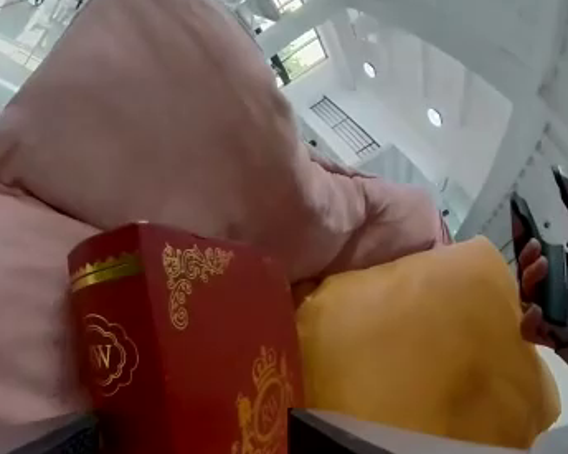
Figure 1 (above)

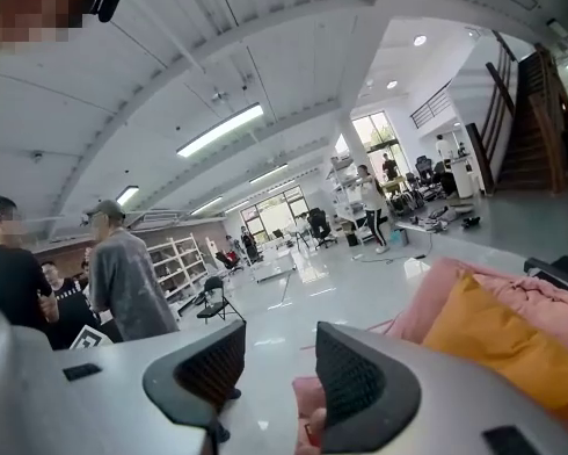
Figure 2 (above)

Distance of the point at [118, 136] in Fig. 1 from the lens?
The distance from the camera to the point at [118, 136] in Fig. 1 is 0.103 metres.
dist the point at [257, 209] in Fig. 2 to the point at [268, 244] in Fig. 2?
The distance from the point at [257, 209] in Fig. 2 to the point at [268, 244] in Fig. 2 is 0.997 metres.
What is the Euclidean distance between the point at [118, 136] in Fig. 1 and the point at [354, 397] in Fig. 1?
The straight-line distance between the point at [118, 136] in Fig. 1 and the point at [354, 397] in Fig. 1 is 0.306 metres.
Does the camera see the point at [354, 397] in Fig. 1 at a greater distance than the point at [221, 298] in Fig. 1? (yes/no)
yes
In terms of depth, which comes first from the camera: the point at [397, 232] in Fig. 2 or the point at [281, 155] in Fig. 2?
Between the point at [397, 232] in Fig. 2 and the point at [281, 155] in Fig. 2, the one more in the foreground is the point at [397, 232] in Fig. 2.
